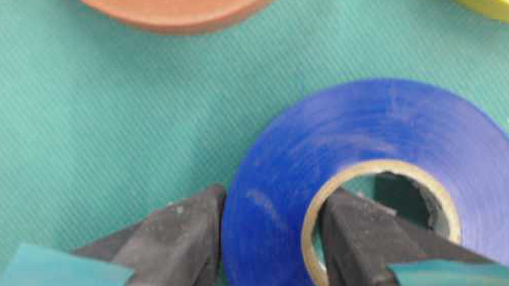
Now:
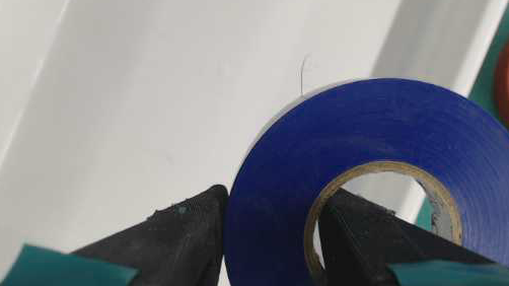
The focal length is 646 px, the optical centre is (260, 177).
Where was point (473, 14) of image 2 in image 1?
out of view
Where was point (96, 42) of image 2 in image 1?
out of view
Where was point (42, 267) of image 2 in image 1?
on the gripper
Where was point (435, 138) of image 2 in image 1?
moved
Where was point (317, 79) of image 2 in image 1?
out of view
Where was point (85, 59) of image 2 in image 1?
out of view
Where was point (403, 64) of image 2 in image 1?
out of view
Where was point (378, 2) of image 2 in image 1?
out of view
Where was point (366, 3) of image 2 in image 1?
out of view
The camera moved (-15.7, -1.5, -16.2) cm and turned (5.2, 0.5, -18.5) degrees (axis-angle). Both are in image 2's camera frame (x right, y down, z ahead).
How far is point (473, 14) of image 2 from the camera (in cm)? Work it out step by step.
Same point in image 1: out of view, so can't triangulate
Estimated depth ≈ 30.5 cm
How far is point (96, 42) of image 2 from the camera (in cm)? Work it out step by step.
Same point in image 1: out of view, so can't triangulate
Estimated depth ≈ 32.8 cm
